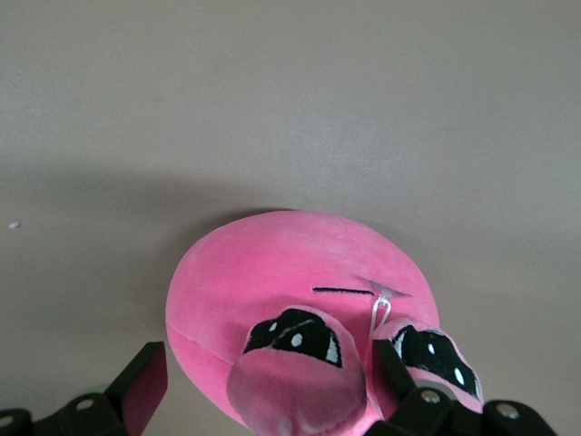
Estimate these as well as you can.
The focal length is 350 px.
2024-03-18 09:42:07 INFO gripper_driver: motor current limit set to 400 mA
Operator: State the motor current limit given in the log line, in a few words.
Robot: 400 mA
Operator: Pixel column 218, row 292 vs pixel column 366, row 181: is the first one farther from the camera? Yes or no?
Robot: No.
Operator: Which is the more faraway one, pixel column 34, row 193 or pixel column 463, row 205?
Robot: Pixel column 463, row 205.
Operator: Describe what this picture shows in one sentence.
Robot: A pink plush toy with black and white patches lies on a plain grey surface, with the black fingers of a gripper reaching in from the bottom of the view.
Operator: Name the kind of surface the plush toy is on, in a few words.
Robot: A plain, smooth grey surface
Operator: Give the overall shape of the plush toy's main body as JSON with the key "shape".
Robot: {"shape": "round"}
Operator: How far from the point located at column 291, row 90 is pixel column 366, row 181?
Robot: 98 mm.
